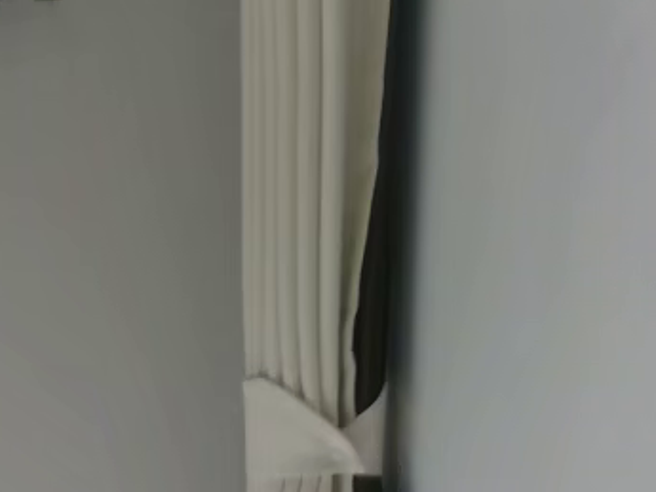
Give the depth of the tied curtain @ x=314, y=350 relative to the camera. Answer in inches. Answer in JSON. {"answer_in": 47.6}
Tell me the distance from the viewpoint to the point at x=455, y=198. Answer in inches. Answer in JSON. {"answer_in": 42.3}
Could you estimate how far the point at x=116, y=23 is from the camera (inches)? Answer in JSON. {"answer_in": 56.7}
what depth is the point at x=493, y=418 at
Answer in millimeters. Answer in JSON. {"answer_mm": 986}
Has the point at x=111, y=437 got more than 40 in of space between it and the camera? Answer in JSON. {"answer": true}
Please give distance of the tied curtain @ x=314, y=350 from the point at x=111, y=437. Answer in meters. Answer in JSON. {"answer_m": 0.378}
